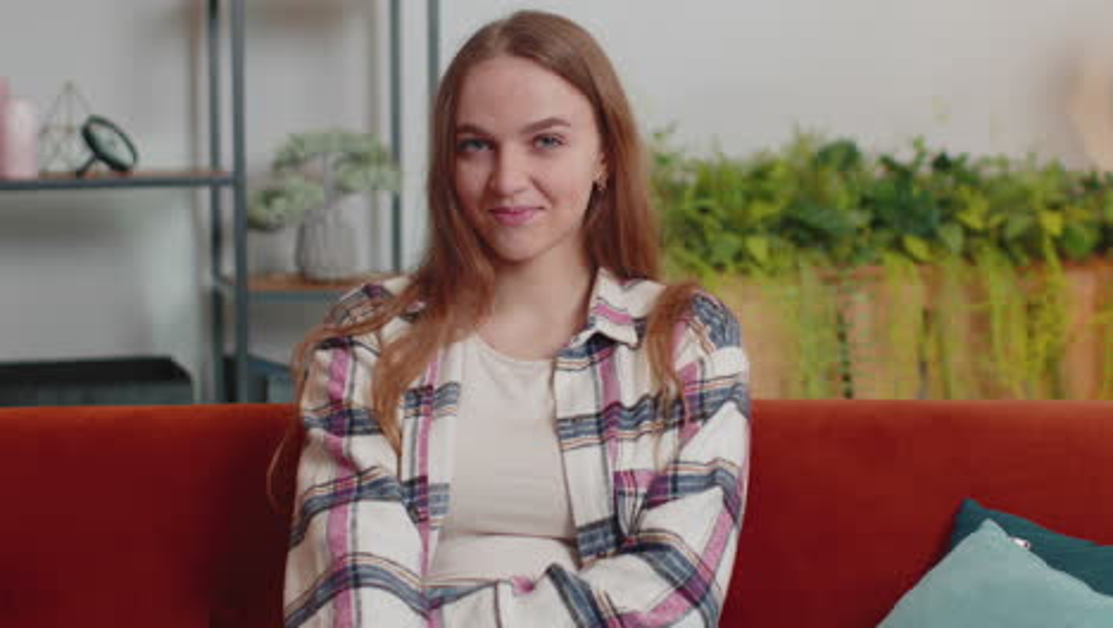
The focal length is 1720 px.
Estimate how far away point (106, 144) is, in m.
3.793
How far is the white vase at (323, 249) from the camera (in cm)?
395.1
